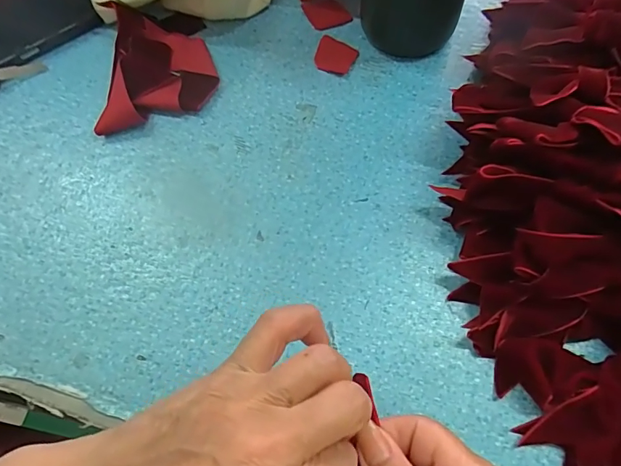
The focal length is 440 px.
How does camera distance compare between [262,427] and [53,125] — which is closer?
[262,427]

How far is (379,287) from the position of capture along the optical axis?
0.295 metres

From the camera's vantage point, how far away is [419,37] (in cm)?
36.7

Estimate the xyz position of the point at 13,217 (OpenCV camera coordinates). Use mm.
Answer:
(-225, -12, 332)

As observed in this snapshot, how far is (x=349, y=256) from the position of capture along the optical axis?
0.306 metres

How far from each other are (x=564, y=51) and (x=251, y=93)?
0.754 feet

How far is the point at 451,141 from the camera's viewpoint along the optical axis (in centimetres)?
33.7

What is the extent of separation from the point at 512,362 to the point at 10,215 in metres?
0.365

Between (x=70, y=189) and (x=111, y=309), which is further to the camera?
(x=70, y=189)

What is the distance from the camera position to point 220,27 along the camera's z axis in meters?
0.401

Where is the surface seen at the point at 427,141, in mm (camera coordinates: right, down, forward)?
(90, -70, 338)

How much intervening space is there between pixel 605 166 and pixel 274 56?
0.875ft

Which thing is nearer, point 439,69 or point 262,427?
point 262,427

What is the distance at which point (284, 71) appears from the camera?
37.6 centimetres

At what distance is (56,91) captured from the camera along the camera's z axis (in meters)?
0.381

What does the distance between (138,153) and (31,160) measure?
0.086 metres

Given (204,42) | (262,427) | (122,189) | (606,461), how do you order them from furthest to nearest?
(204,42), (122,189), (606,461), (262,427)

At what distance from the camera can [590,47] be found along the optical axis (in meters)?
0.290

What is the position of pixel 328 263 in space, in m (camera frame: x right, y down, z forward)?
(0.012, 0.021, 0.305)

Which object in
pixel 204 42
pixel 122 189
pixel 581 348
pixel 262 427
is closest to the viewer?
pixel 262 427

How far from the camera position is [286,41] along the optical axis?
0.389 meters

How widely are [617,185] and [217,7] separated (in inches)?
12.95

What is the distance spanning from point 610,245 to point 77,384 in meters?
0.328
